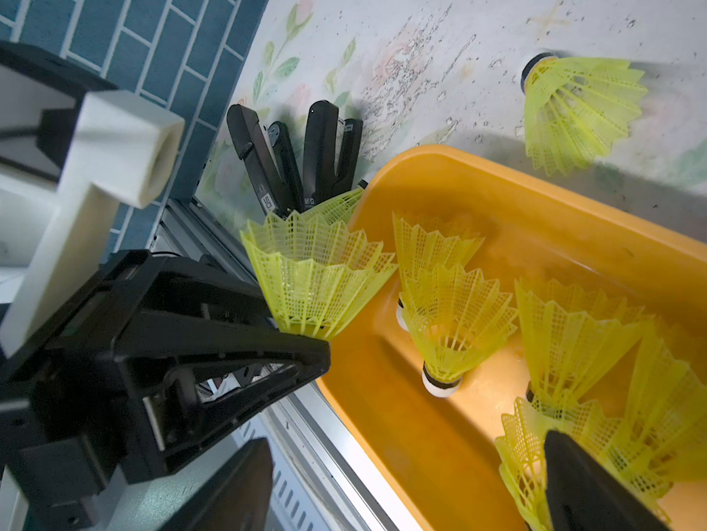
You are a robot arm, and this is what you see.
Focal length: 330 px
end effector to the partly hidden shuttlecock @ (x=583, y=94) axial ... 165 mm
the partly hidden shuttlecock @ (x=583, y=94) vertical offset from gripper line, tool frame ... up: 83 mm
the partly hidden shuttlecock @ (x=583, y=94) lateral side relative to the gripper ... right
